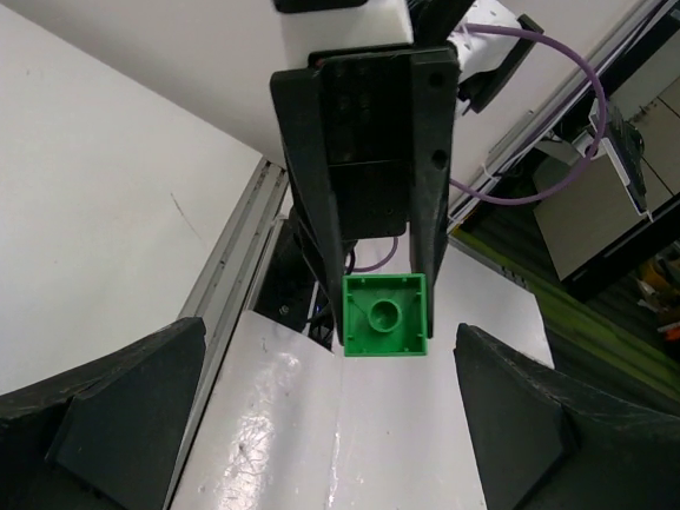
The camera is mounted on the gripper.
Can you tell how far the tiny green brick is from the camera, in mm? No need to be exact.

185 millimeters

Is the tiny green brick's width bigger than 15 millimeters? Answer yes or no.

yes

